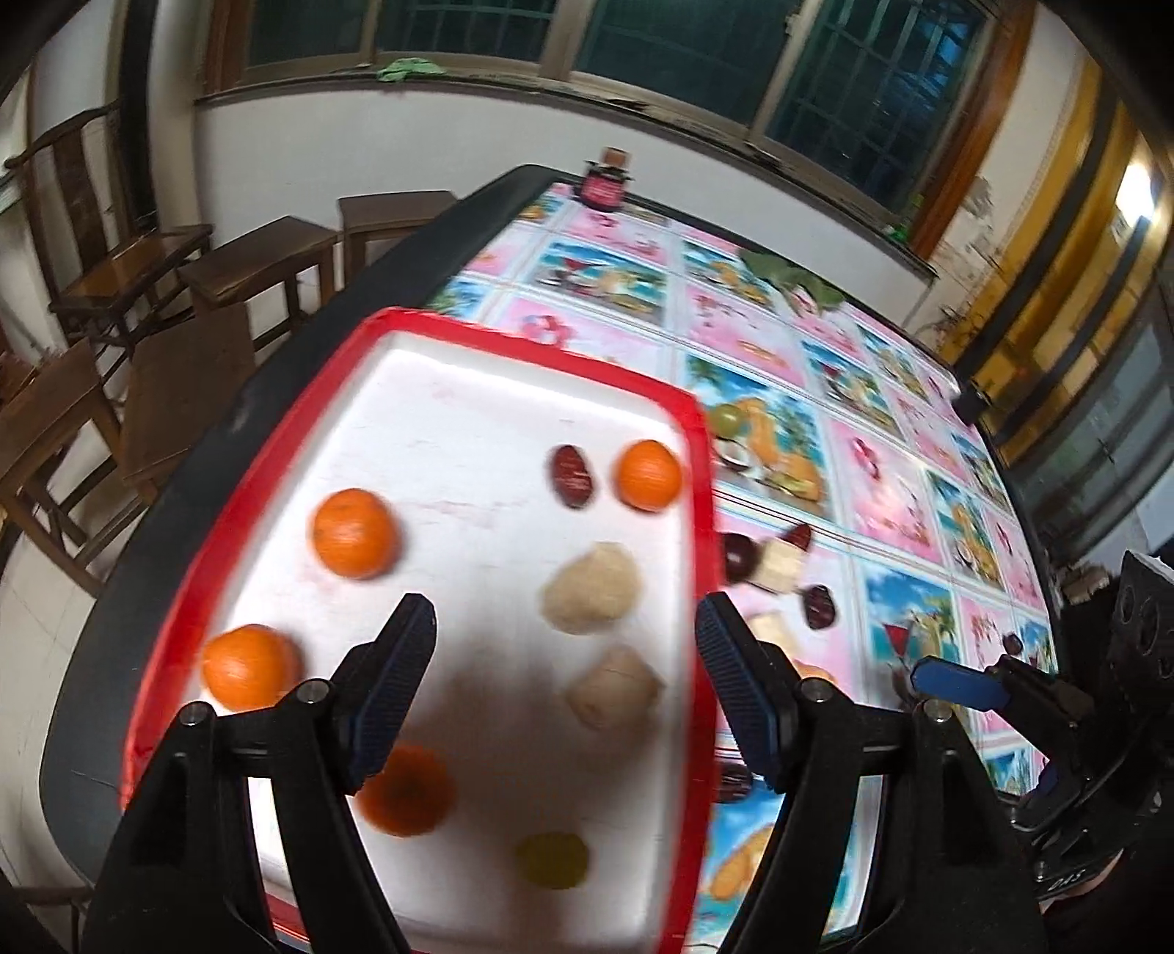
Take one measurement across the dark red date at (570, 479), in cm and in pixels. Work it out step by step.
True size: about 3.2 cm
Edges: (558, 446), (582, 508)
Apparent size = sqrt((582 - 558)^2 + (508 - 446)^2) = 66 px
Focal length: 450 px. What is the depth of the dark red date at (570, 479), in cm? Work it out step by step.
Distance = focal length * true size / apparent size = 450 * 3.2 / 66 = 21.8 cm
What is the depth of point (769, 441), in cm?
31.1
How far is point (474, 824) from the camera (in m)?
0.13
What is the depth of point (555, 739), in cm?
15.6
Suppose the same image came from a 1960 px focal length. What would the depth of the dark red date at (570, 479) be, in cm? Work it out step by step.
Distance = focal length * true size / apparent size = 1960 * 3.2 / 66 = 95.0 cm
